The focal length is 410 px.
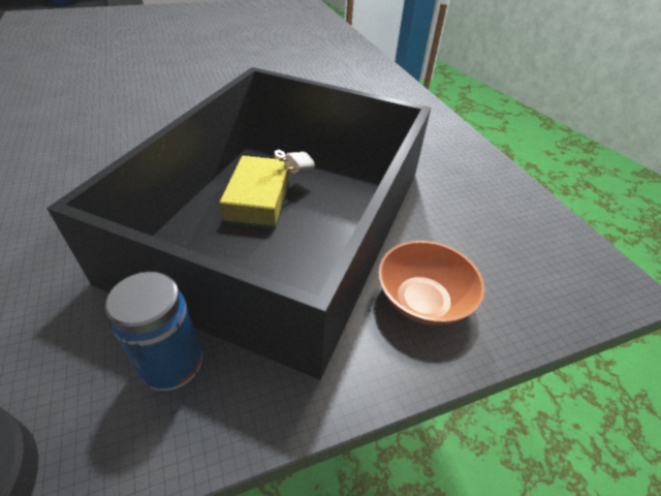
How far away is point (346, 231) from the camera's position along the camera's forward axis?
0.571 meters

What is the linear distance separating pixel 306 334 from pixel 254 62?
0.824 metres

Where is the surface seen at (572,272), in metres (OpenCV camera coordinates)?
(0.322, 0.032, 0.542)

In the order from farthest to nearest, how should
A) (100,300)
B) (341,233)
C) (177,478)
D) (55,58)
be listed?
1. (55,58)
2. (341,233)
3. (100,300)
4. (177,478)

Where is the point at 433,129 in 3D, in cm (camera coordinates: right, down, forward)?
(20.0, -23.1, 79.3)

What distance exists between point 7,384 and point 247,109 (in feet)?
1.603

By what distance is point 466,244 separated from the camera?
57.0cm

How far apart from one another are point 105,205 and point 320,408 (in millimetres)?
323

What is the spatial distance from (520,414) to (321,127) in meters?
1.145

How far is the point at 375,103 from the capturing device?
0.615 metres

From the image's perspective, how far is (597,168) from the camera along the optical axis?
2.342 meters

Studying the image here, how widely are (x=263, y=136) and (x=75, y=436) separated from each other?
0.536m

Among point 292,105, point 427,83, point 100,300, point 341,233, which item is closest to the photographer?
point 100,300

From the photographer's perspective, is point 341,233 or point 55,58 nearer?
point 341,233

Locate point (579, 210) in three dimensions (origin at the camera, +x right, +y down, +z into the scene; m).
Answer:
(1.265, -0.191, 2.063)

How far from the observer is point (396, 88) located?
91.8cm

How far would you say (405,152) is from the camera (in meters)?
0.507

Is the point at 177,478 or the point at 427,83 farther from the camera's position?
the point at 427,83

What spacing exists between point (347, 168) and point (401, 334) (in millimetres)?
322

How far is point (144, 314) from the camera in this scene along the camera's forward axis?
0.327m

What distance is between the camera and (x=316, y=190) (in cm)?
63.4

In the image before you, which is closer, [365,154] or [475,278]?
[475,278]

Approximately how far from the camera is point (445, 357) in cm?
44.3
